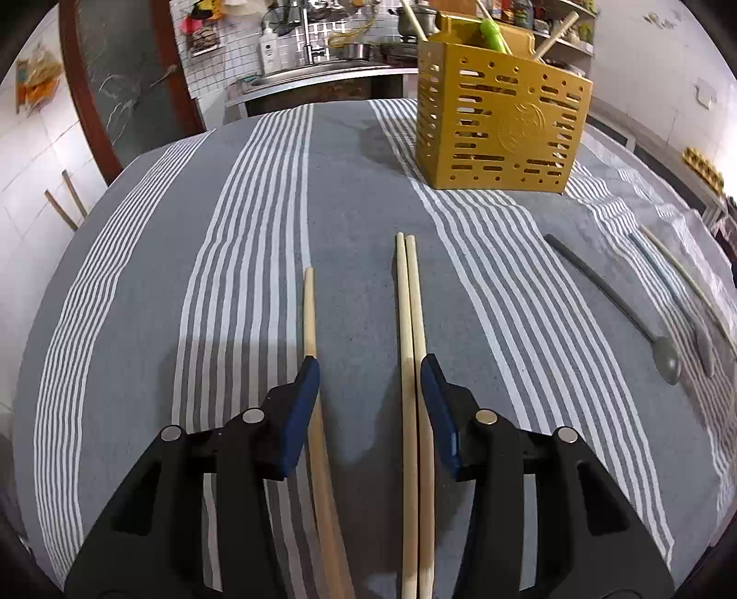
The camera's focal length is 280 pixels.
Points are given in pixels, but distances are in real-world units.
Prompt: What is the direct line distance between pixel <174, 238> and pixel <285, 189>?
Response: approx. 4.3 in

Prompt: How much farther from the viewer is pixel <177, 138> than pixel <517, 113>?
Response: approx. 34.1 in

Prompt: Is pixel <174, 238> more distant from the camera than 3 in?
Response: yep

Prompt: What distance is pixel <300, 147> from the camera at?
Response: approx. 11.4 in

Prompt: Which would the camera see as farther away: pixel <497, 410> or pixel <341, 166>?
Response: pixel <341, 166>

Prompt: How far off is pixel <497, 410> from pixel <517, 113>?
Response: approx. 8.6 in

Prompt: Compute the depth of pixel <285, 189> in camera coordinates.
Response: approx. 9.2 in

